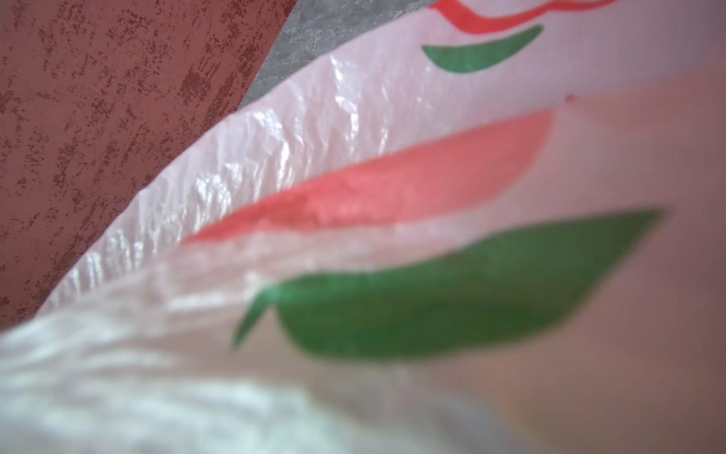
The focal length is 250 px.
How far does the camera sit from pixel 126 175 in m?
0.35

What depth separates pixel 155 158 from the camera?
1.189 ft

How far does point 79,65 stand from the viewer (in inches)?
10.74

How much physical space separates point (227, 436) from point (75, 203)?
17.18 inches

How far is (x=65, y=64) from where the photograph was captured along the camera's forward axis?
267 millimetres

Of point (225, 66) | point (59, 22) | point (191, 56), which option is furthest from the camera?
point (225, 66)

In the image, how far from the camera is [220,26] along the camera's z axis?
1.094 feet

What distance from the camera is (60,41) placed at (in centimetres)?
25.6

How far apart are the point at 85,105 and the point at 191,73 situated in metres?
0.12

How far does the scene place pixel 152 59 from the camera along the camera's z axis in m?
0.31

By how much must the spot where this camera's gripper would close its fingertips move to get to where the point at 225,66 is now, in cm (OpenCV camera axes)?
(-18.6, -25.4, 26.6)

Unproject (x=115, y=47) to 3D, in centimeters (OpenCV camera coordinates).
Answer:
(-27.0, -17.9, 28.3)

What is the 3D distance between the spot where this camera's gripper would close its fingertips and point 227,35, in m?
0.41

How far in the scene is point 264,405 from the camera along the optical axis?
73 millimetres

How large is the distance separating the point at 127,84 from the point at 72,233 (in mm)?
206

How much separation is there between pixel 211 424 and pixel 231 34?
40.9cm

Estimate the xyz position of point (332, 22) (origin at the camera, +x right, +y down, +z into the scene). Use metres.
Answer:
(-0.028, -0.201, 0.277)

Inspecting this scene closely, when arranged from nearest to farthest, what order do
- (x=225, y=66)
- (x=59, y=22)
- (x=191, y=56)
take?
1. (x=59, y=22)
2. (x=191, y=56)
3. (x=225, y=66)

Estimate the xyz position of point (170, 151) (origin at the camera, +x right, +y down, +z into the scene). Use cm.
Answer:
(-27.2, -9.3, 37.1)

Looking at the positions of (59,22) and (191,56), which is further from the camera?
(191,56)

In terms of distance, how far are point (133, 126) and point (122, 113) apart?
17 mm

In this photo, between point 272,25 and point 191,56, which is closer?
point 191,56

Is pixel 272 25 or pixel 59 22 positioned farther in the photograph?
pixel 272 25

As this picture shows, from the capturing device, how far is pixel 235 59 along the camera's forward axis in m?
0.36

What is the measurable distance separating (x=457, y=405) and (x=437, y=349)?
0.03 meters
